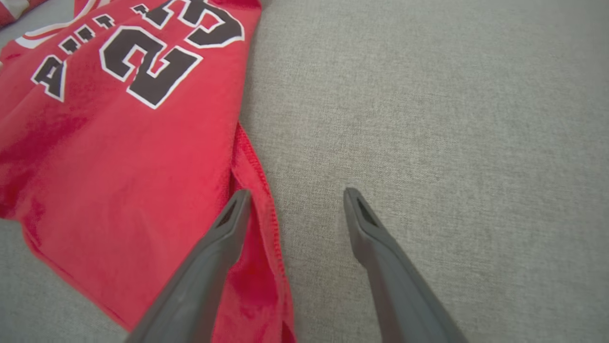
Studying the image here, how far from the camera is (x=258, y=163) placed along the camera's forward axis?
0.439ft

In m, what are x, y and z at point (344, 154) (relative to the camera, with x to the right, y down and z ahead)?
(0.025, -0.010, 0.145)

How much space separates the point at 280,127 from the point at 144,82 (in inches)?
3.57

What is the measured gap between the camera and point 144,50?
16.1cm

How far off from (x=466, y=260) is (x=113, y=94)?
0.236 meters

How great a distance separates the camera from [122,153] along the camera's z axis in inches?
5.24

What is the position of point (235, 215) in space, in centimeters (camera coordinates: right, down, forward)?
(-2.6, 1.7, 9.1)

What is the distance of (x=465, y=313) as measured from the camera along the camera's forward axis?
0.109 meters

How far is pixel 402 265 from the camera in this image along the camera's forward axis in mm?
70

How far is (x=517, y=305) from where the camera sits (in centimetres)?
10.8

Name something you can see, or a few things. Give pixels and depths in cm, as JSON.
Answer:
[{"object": "jersey", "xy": [118, 142], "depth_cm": 13.6}]

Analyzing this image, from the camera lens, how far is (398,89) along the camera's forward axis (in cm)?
16.5

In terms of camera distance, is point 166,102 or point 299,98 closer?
point 166,102

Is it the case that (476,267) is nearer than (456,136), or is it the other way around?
(476,267)

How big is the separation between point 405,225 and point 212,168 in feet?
0.350

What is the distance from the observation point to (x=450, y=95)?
0.161 metres

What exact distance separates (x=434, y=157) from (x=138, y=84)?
0.191 meters

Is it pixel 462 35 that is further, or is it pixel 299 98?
pixel 462 35
